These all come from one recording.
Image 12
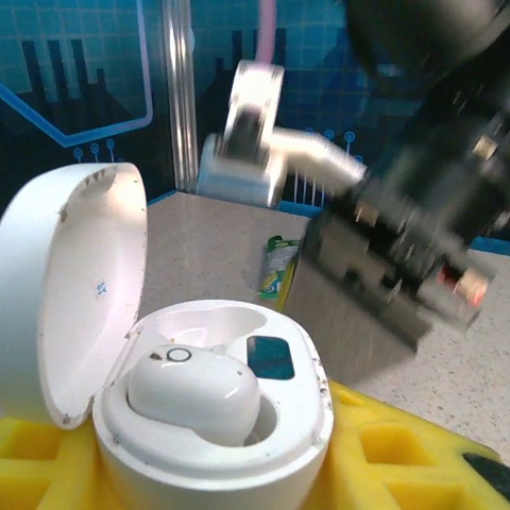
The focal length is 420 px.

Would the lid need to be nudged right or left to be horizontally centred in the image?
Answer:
right
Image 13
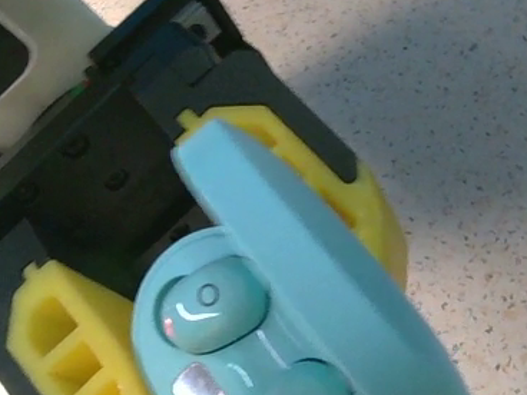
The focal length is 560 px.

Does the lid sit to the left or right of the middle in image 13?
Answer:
right
